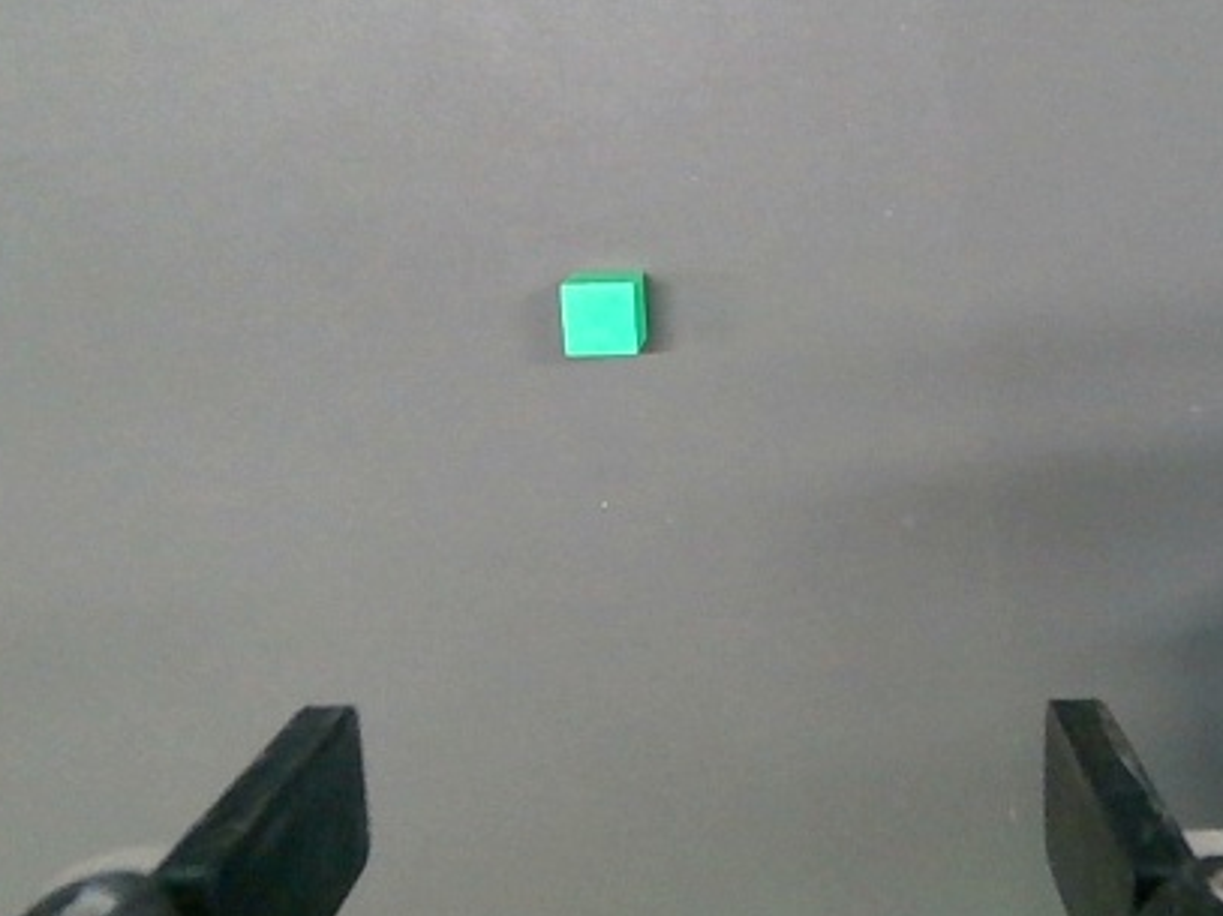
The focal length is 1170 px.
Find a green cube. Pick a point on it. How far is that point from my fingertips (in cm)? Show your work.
Where the fingertips would meet: at (708, 780), depth ≈ 16.4 cm
Green cube: at (602, 304), depth ≈ 56.2 cm
Forward = object depth - fingertip depth = 56.2 - 16.4 = 39.8 cm
Right of the fingertips ≈ -7.6 cm
Down from the fingertips ≈ -7.9 cm
Total distance = √(forward² + right² + down²) = √(39.8² + (-7.6)² + (-7.9)²) = 41.3 cm
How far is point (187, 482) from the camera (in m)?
0.618
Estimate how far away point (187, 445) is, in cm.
61.4
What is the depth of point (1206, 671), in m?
0.626
